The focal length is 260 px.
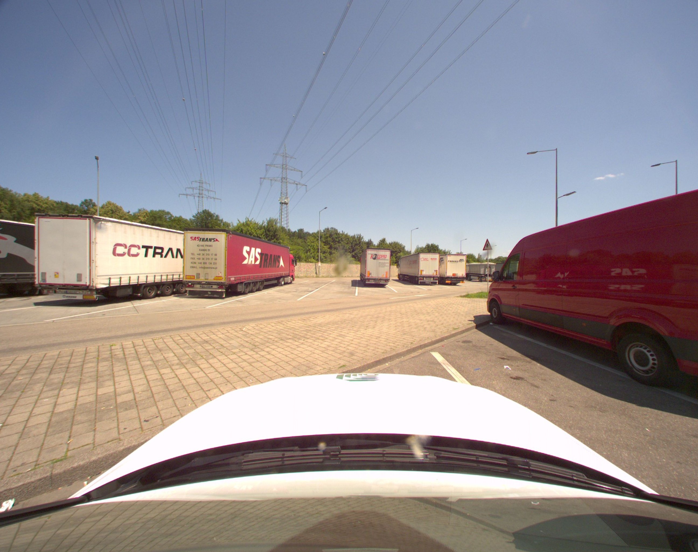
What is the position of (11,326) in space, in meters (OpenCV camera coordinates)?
(-10.62, 1.59, 8.09)

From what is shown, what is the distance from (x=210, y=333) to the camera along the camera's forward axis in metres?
6.15

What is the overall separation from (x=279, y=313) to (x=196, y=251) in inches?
335

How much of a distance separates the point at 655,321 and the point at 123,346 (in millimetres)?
8540

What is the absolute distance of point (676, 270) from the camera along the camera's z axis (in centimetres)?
323

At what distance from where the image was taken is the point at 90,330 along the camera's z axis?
285 inches

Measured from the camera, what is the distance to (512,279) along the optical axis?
23.3 feet

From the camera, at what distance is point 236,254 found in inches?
642

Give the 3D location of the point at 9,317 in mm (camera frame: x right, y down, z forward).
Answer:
(-12304, 1524, 9337)

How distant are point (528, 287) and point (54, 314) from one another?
1616 cm

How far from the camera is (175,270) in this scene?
54.0 feet

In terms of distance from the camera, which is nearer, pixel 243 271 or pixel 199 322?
pixel 199 322

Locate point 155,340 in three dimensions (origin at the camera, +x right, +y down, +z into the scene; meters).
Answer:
(-4.10, 1.35, 5.40)

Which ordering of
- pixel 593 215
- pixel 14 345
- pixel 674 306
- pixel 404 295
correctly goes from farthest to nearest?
pixel 404 295 > pixel 14 345 > pixel 593 215 > pixel 674 306

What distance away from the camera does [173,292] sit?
1699 cm

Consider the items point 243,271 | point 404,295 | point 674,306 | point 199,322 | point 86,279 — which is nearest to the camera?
point 674,306

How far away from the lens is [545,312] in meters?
5.70

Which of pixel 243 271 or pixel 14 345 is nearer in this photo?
pixel 14 345

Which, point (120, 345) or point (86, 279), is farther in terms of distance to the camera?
point (86, 279)

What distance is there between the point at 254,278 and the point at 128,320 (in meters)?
10.2

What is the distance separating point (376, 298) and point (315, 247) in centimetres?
3701

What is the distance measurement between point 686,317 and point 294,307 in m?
11.3

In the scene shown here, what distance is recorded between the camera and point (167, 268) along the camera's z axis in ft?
51.8
